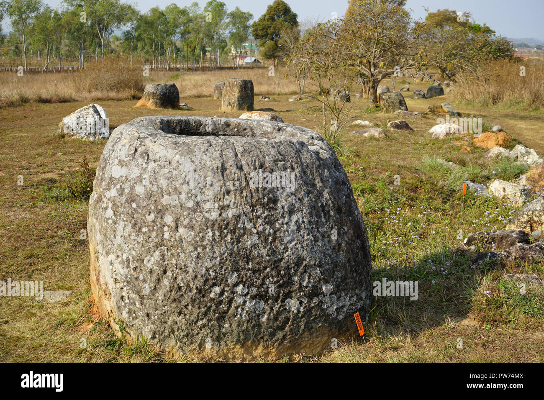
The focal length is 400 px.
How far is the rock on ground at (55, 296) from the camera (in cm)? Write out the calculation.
Endpoints: (43, 294), (72, 292)
Actual size: about 27.5 cm
Size in pixels = sqrt((72 - 43)^2 + (294 - 292)^2) = 29 px
Depth = focal length * actual size / size in pixels = 400 * 27.5 / 29 = 379.3 cm
